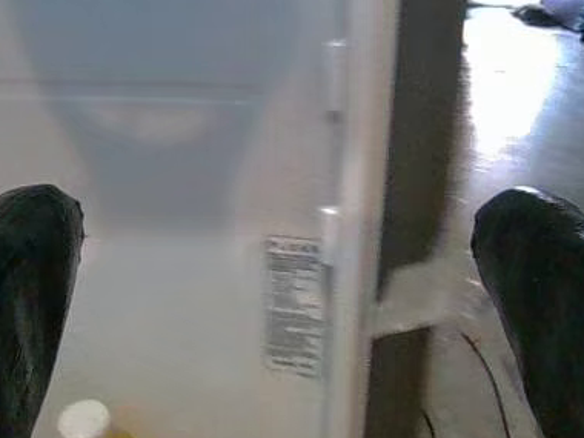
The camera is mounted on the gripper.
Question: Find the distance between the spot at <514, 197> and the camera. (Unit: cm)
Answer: approx. 9.9 cm

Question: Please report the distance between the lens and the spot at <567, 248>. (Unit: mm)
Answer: approx. 82 mm

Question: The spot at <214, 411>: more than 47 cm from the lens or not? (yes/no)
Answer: no

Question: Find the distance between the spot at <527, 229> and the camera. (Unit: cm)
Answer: approx. 9.1 cm

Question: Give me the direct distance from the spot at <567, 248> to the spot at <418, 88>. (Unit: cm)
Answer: approx. 17.5 cm

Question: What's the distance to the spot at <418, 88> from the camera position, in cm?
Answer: approx. 24.7 cm

